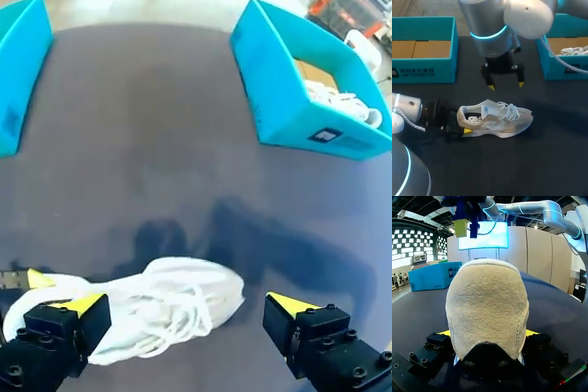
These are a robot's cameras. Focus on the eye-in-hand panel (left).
Let me check the distance from the surface at x=198, y=196 to the shoe at x=160, y=310. (in centimetres)
About 17.1 cm

Let me check the distance from the surface at x=219, y=368 to the surface at x=67, y=191. (in centimetres)
About 36.0 cm

Let me check the distance from the surface at x=214, y=201 to the surface at x=271, y=318. (in centimetres)
About 23.3 cm

Let me check the distance from the surface at x=121, y=224 to the surface at x=285, y=111. (in centimetres)
About 28.5 cm

